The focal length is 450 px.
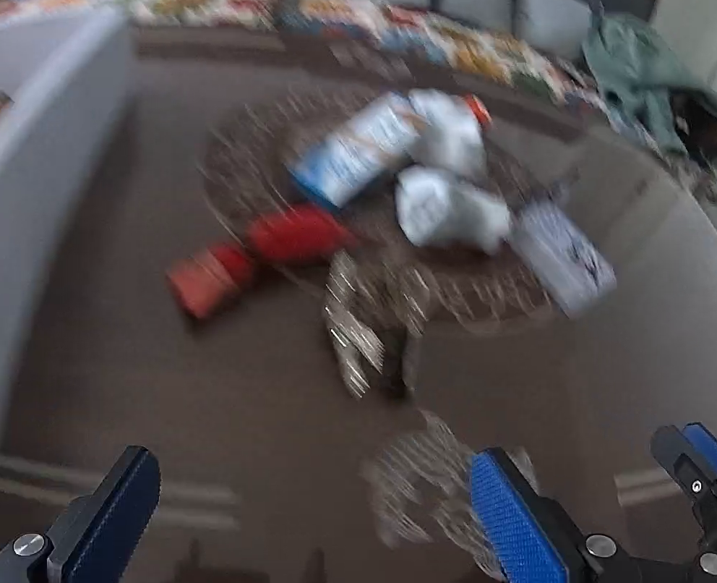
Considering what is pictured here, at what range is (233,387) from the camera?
23.5 centimetres

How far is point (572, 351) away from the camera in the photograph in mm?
323

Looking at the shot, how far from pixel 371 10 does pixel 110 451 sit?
3.806ft

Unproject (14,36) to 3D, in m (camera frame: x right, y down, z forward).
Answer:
(-0.336, -0.277, 0.298)

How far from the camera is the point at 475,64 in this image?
917 mm

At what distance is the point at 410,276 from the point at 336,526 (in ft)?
0.596

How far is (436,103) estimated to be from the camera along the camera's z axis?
1.423 feet

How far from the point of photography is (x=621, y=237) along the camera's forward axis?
46.5 centimetres

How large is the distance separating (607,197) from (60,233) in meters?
0.608

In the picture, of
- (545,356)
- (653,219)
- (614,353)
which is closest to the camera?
(545,356)

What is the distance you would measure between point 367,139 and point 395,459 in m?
0.248

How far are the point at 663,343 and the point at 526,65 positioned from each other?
0.984 metres

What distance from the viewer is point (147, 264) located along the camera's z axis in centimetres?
26.9

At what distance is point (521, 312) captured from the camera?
0.333 m

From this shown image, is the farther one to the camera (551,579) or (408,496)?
(408,496)

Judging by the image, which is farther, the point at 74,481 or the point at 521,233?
the point at 521,233

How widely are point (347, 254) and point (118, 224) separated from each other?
0.550ft

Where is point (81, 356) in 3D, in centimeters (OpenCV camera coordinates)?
(-15.8, 3.5, 21.8)

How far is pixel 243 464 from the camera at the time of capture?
0.687ft

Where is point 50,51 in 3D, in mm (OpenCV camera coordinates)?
(-301, -258, 326)

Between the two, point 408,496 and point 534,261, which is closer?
point 408,496

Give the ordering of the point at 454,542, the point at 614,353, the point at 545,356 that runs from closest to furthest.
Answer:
the point at 454,542
the point at 545,356
the point at 614,353

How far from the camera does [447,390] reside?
0.270 m
